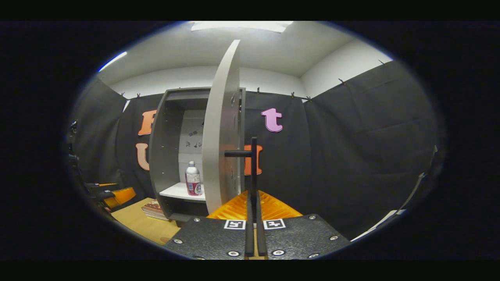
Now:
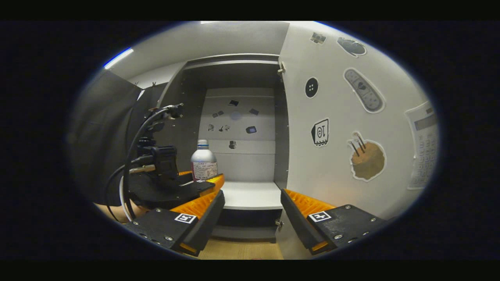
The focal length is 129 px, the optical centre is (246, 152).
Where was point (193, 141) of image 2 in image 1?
[175, 155]
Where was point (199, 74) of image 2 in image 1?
[178, 102]
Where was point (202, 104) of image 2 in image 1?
[181, 124]
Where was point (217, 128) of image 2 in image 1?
[193, 144]
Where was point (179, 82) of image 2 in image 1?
[163, 111]
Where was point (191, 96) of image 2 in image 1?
[172, 121]
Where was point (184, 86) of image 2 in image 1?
[167, 115]
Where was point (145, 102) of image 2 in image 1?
[130, 114]
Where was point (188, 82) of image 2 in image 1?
[169, 110]
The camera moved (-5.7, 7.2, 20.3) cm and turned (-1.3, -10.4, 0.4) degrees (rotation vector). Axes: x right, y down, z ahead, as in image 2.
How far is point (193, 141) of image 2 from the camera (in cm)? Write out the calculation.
Same point in image 1: (175, 155)
Lens distortion: too large to triangulate
Depth by eye: about 60.4 cm
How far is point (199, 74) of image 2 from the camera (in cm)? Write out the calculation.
Same point in image 1: (178, 102)
Lens distortion: too large to triangulate
Depth by eye: about 46.1 cm
